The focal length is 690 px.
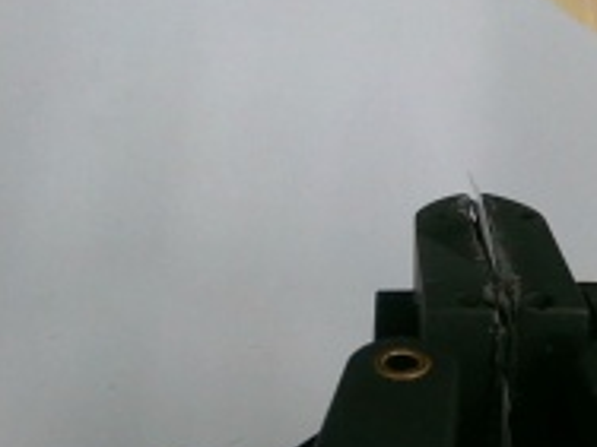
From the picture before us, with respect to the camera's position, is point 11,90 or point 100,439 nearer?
point 100,439

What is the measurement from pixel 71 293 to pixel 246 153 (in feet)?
0.28

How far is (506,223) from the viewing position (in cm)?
11.2

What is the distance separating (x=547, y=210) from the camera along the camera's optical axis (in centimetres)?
29.2

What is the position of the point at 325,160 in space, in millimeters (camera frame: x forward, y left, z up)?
(296, -12, 27)

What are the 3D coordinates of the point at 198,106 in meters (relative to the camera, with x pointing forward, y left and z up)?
(0.302, 0.041, 0.050)

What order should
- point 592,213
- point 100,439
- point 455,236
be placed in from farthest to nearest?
1. point 592,213
2. point 100,439
3. point 455,236

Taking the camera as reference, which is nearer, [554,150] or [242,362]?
[242,362]

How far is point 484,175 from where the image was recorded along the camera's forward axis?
296 millimetres

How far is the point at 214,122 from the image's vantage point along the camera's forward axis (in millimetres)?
300

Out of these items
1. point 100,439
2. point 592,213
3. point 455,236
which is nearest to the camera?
point 455,236

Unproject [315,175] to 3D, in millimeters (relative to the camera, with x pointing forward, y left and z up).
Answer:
(294, -8, 20)

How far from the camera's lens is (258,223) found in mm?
287

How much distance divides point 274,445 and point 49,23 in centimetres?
19.9

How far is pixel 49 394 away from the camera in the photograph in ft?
0.88

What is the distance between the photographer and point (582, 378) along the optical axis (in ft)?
0.21

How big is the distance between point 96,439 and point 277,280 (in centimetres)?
8.6

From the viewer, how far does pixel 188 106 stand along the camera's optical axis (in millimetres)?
301

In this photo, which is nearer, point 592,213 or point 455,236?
point 455,236

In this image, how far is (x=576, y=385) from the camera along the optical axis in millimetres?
67

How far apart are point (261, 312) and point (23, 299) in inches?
3.44

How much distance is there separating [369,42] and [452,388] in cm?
26.6

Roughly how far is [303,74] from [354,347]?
0.12 m
